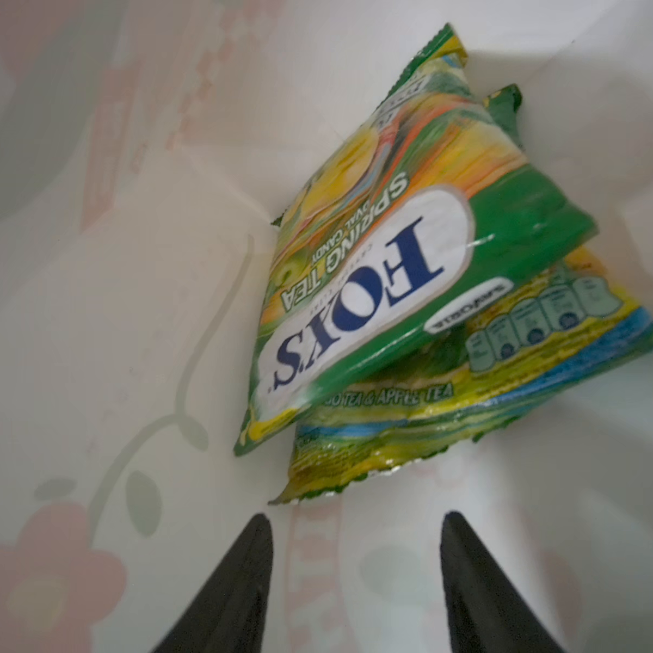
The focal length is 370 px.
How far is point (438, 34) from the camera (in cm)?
16.4
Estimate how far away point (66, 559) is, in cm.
10.8
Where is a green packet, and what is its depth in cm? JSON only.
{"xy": [569, 325], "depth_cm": 9.6}
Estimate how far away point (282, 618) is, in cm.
13.2
